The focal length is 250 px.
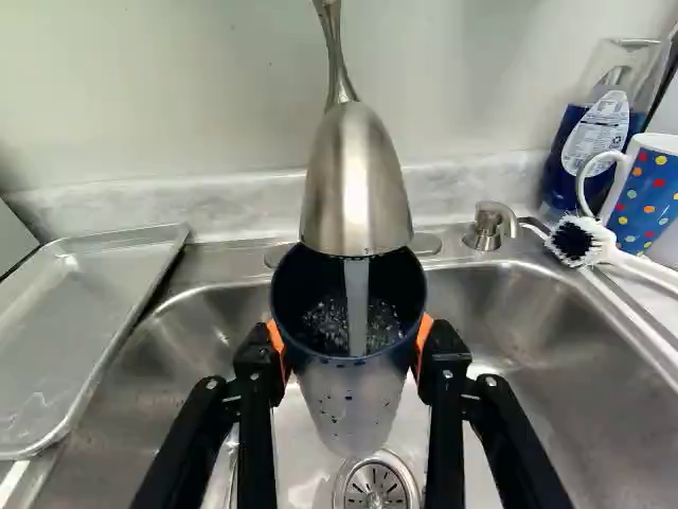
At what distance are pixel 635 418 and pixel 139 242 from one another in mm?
687

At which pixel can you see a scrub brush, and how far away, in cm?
(593, 244), 31.0 cm

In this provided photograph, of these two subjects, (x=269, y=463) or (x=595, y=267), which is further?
(x=595, y=267)

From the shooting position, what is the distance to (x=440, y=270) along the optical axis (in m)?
0.356

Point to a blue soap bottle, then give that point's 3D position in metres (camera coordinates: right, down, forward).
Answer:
[593, 138], at (0.321, -0.168, 0.328)

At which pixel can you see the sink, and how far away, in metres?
(550, 318), 0.348 metres

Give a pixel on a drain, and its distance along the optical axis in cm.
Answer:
[377,485], 34.6 cm

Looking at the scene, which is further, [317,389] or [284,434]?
[284,434]

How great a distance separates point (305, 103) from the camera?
0.349m

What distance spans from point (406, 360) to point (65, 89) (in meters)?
0.518

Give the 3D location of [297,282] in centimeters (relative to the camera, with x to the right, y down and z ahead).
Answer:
(-2.9, 0.9, 14.1)

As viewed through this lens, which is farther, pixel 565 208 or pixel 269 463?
pixel 565 208

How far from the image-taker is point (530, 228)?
413 mm

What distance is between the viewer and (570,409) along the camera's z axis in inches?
12.82

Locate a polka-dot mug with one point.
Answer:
[649, 196]

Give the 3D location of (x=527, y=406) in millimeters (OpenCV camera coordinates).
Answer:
(267, 211, 381)

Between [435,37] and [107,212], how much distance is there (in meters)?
0.535

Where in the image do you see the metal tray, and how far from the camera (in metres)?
(79,330), 0.295 metres

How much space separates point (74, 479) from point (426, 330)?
0.977 ft

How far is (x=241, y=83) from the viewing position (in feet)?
1.075

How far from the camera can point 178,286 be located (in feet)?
1.124

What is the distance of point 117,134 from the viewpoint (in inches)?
13.87

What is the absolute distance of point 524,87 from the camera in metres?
0.358
